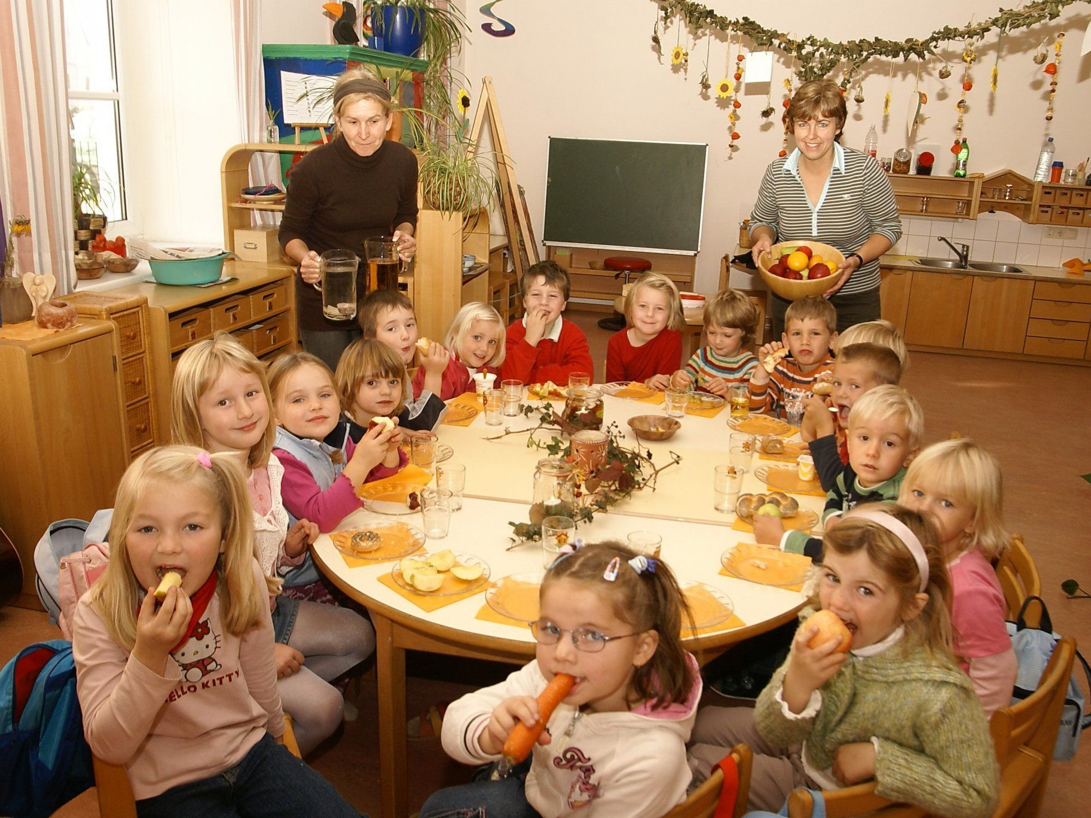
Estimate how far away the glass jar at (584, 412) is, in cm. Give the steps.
Edge pixels: (573, 387), (573, 433)
Actual span ~ 14.0 cm
Apparent span = 433 - 387 = 46 px
Focal length ~ 920 px
Distance = focal length * actual span / apparent span = 920 * 14.0 / 46 = 280.0 cm
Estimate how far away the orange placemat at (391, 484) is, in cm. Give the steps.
Edge pixels: (364, 501), (427, 472)
Actual span ~ 19.0 cm
Apparent span = sqrt((427 - 364)**2 + (501 - 472)**2) = 69 px
Distance = focal length * actual span / apparent span = 920 * 19.0 / 69 = 253.3 cm
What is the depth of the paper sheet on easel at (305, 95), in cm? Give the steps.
Edge pixels: (281, 97), (332, 97)
Actual span ~ 29.2 cm
Apparent span = 332 - 281 = 51 px
Distance = focal length * actual span / apparent span = 920 * 29.2 / 51 = 526.7 cm
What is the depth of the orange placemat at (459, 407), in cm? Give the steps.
Edge pixels: (446, 409), (482, 409)
Actual span ~ 12.2 cm
Apparent span = 482 - 446 = 36 px
Distance = focal length * actual span / apparent span = 920 * 12.2 / 36 = 311.8 cm
